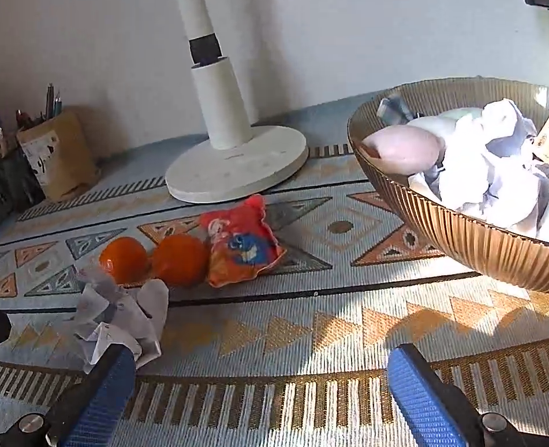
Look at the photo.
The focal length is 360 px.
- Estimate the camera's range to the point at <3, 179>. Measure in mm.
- 448 millimeters
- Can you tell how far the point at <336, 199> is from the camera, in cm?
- 29.6 centimeters
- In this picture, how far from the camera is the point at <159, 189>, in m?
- 0.391 meters
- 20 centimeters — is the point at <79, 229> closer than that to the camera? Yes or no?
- no
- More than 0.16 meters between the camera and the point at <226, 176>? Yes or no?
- yes
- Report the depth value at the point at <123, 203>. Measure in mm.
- 385 millimeters
